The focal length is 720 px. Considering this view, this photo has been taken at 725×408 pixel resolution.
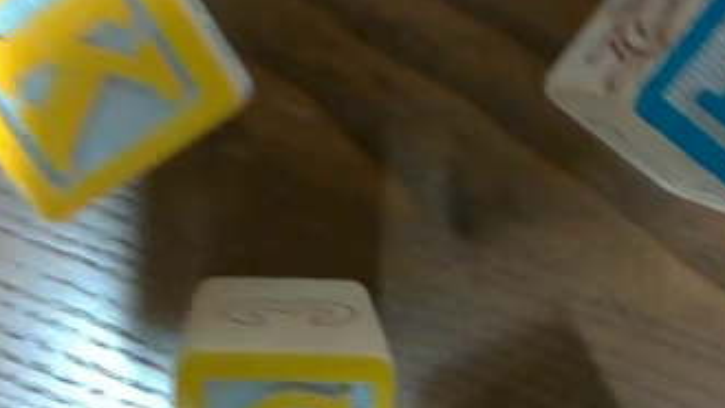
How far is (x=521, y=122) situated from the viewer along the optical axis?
4.79 inches

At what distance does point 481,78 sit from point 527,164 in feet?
0.054

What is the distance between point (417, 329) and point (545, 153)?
3.7 centimetres

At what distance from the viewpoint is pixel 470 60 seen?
0.389ft

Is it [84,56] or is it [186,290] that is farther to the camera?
[186,290]

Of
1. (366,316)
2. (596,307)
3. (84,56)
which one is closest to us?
(84,56)

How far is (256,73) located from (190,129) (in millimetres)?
32

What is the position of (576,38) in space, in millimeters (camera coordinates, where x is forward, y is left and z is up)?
(120, -33, 26)

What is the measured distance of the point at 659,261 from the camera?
0.130 meters

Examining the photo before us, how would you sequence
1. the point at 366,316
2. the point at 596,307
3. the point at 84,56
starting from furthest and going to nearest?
the point at 596,307, the point at 366,316, the point at 84,56

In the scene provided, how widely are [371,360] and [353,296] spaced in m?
0.023

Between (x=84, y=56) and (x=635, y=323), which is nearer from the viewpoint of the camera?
(x=84, y=56)

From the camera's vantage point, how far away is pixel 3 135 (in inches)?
3.27

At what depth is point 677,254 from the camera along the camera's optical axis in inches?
5.10

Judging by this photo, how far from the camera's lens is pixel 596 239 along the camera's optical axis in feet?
0.418

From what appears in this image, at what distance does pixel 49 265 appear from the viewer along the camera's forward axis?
0.118 m

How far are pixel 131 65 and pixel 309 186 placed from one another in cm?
4.4

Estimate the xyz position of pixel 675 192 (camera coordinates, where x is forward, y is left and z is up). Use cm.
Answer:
(12.2, -5.0, 0.2)

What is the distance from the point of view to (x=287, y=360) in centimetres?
9.3

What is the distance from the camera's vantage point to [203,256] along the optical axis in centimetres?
12.1

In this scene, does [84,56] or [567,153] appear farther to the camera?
[567,153]

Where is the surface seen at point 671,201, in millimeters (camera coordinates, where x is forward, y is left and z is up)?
(127, -51, 0)

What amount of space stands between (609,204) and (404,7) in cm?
4.8
